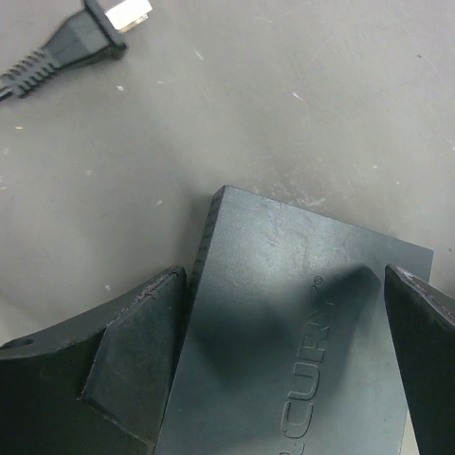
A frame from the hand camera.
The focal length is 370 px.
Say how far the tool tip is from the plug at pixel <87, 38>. That's about 4.4 in.
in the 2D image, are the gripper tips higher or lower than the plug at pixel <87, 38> The gripper tips are lower in the 2D image.
